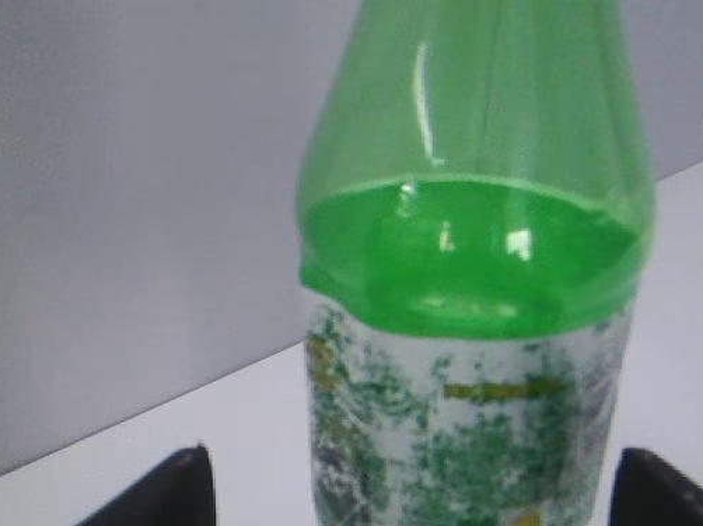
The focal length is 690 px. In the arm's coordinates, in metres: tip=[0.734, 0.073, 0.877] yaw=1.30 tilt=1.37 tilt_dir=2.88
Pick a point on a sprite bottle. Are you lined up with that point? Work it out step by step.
Sprite bottle: pixel (468, 351)
Spot straight below the gripper: (408, 494)
Offset right in the image ~ 0.009 m
Offset up in the image ~ 0.000 m
Image right, in the arm's axes = (cos(yaw), sin(yaw)) = (cos(1.30), sin(1.30)) = (0.267, 0.964)
Image up, in the arm's axes = (-sin(yaw), cos(yaw)) = (-0.964, 0.267)
Move = offset right * image right + offset up * image up = 0.009 * (0.267, 0.964) + 0.000 * (-0.964, 0.267) = (0.002, 0.009) m
New position = tip + move = (0.734, 0.073) + (0.002, 0.009) = (0.736, 0.082) m
Length of the move = sqrt(0.002**2 + 0.009**2) = 0.009 m
Lined up (within 0.02 m)? 0.009 < 0.02, so yes
